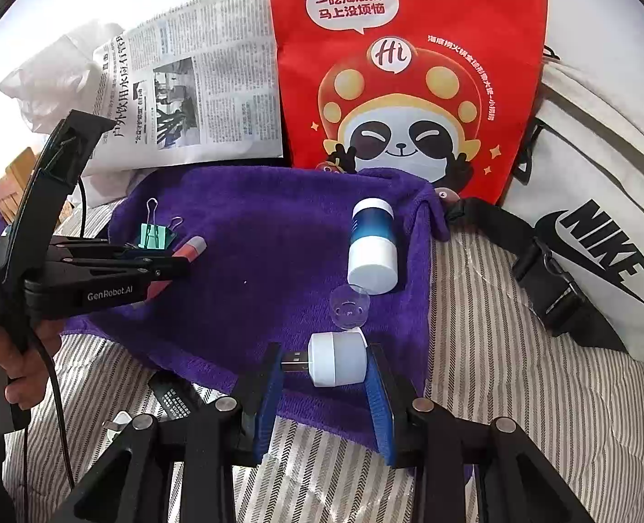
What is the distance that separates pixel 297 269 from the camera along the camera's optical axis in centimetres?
22.7

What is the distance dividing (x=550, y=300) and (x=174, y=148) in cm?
40.3

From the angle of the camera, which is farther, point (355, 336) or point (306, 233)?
point (306, 233)

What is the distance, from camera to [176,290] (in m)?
0.219

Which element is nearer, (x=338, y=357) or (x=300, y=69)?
(x=338, y=357)

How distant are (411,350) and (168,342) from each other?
14.8cm

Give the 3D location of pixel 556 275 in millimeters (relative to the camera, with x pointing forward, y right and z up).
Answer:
(165, 185, -8)

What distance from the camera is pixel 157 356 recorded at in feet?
0.487

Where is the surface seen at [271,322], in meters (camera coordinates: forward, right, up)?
(0.196, -0.036, -0.044)

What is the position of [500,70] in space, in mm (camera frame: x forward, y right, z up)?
(153, 143, 157)

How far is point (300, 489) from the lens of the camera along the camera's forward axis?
0.123 meters

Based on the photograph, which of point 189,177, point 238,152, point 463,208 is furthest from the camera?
point 189,177

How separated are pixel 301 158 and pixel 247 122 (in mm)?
69

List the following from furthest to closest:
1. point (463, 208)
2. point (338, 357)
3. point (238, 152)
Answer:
point (238, 152), point (463, 208), point (338, 357)

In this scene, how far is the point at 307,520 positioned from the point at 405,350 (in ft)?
0.390

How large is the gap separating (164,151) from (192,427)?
312mm

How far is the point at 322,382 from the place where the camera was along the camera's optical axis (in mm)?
106

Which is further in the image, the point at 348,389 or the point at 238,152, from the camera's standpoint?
the point at 238,152

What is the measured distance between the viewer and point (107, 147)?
0.235 m

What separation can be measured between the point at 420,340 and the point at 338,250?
0.369ft

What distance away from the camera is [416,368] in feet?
0.448

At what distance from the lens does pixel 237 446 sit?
0.062m

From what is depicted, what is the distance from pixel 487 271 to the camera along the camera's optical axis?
222 millimetres
